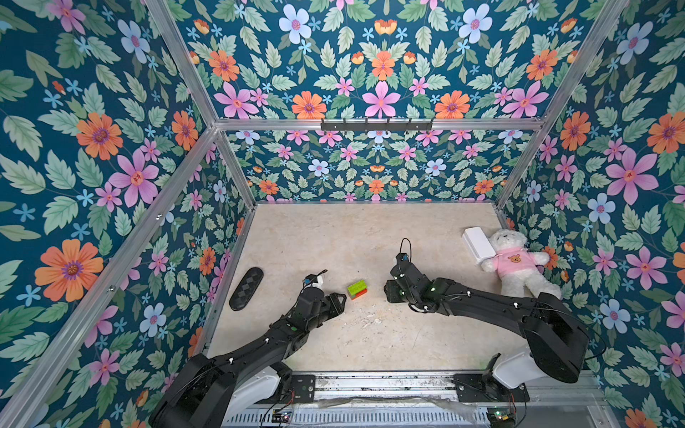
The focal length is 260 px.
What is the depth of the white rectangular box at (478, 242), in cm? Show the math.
Actual size ≈ 13.7 cm
Endpoints: (468, 228), (487, 257)
Size in pixels = √((487 - 468)² + (257 - 228)²) = 35 px
Depth = focal length × actual size / size in pixels = 260 × 13.7 / 35 = 101.8 cm
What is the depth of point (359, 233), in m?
1.124
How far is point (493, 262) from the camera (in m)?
0.956
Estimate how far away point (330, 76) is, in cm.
83.0
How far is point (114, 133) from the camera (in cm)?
59.6
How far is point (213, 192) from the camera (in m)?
0.989
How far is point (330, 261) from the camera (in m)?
1.035
